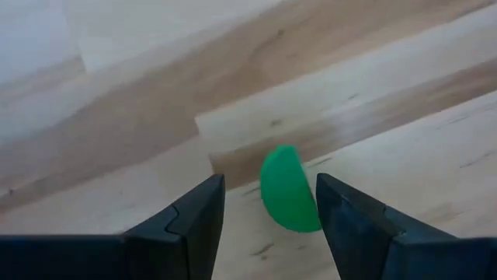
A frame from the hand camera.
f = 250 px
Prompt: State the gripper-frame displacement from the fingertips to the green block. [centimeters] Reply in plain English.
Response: Estimate: 0.7 centimetres right, 0.2 centimetres down and 0.0 centimetres back.

